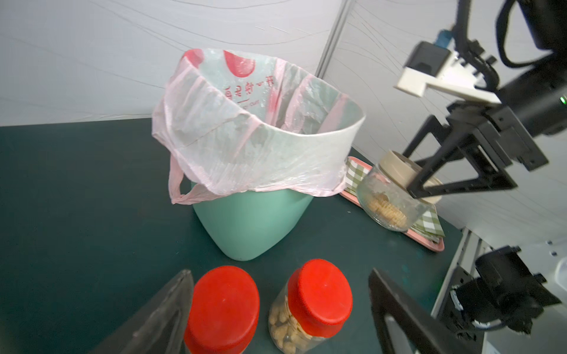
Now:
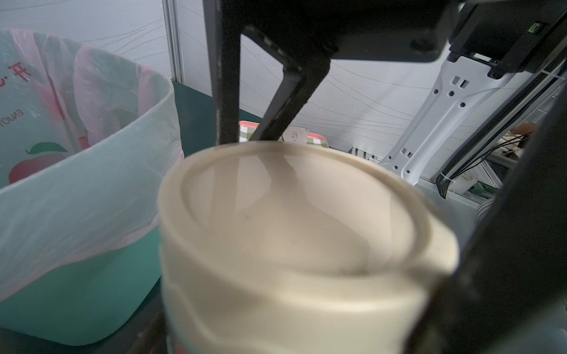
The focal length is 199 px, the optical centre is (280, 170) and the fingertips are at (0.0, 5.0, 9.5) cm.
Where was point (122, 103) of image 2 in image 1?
[314, 113]
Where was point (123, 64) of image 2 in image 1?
[329, 90]
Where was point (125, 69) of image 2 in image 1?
[329, 94]
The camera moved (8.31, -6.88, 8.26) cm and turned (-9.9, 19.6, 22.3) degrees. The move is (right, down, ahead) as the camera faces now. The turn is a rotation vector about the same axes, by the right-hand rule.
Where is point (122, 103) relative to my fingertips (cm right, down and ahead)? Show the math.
Same point in image 1: (314, 113)
Lens distortion: small
Corrected for the turn = (314, 113) rotated by (9.9, -19.6, -22.3) degrees = (213, 77)
Disparity in x = 213 - 122 = 91 px
Pixels from centre = 213 - 280 = -67 px
Depth = (focal length × move right - pixels from centre × move ahead) / disparity = (199 × 8.31 - (-67) × 8.26) / 91 = (1653.69 - (-553.42)) / 91 = 2207.11 / 91 = 24.3 cm
Right of the camera ≈ -19.3 cm
Down from the camera ≈ -7.7 cm
Offset = (right, down, depth) - fingertips = (-19.3, -7.7, 24.3) - (0.0, 5.0, 9.5) = (-19.3, -12.7, 14.8) cm
Between the fingers? no
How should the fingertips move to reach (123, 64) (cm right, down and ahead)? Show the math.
Same point in image 1: (329, 90)
Lens distortion: small
Corrected for the turn = (329, 90) rotated by (9.9, -19.6, -22.3) degrees = (218, 46)
Disparity in x = 218 - 123 = 95 px
Pixels from centre = 218 - 280 = -62 px
Depth = (focal length × move right - pixels from centre × move ahead) / disparity = (199 × 8.31 - (-62) × 8.26) / 95 = (1653.69 - (-512.12)) / 95 = 2165.81 / 95 = 22.8 cm
Right of the camera ≈ -18.1 cm
Down from the camera ≈ -11.5 cm
Offset = (right, down, depth) - fingertips = (-18.1, -11.5, 22.8) - (0.0, 5.0, 9.5) = (-18.1, -16.5, 13.3) cm
Between the fingers? no
